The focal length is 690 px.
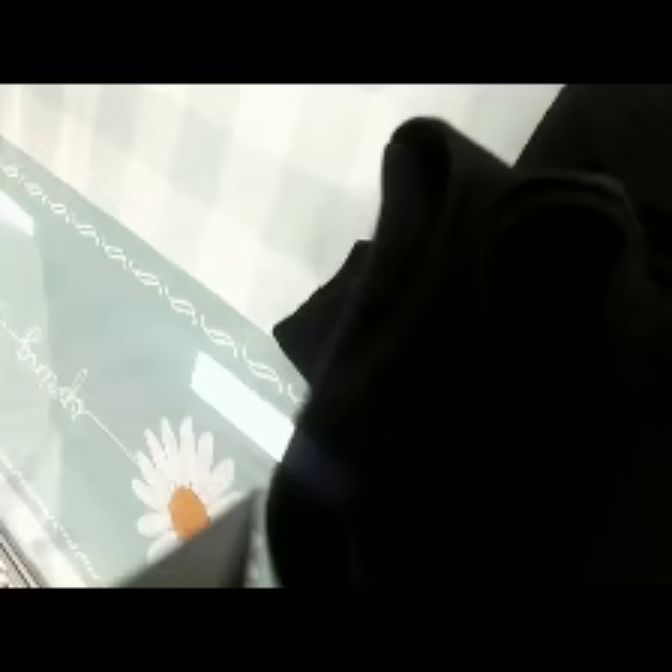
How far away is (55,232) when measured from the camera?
0.48m

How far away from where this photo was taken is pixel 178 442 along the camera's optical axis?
421 millimetres

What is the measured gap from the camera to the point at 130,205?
41.4 centimetres

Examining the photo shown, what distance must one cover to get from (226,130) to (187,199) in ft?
0.16

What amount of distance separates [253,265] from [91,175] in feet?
0.53

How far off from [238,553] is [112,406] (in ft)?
1.08

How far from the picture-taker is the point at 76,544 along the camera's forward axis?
21.41 inches

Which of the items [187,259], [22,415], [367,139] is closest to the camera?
[367,139]

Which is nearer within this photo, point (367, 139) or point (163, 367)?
point (367, 139)

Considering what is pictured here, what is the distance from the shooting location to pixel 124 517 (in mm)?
485

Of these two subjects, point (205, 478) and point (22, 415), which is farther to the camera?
point (22, 415)

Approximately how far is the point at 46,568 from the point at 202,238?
36.5cm

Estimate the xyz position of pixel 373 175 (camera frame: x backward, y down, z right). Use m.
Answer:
(-0.281, -0.081, 0.033)

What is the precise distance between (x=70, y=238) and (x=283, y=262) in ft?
0.69

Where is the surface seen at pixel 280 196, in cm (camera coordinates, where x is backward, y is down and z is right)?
(-32.1, -8.3, -0.5)

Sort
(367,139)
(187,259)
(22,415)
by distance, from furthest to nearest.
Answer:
1. (22,415)
2. (187,259)
3. (367,139)

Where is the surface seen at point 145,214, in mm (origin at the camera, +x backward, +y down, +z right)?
(-405, -94, -86)

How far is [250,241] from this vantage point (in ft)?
1.12

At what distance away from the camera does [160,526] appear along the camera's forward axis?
1.484 feet

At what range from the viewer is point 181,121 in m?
0.36

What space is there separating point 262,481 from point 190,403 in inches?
2.74

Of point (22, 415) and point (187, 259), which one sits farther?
point (22, 415)

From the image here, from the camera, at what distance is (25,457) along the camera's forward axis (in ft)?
1.91
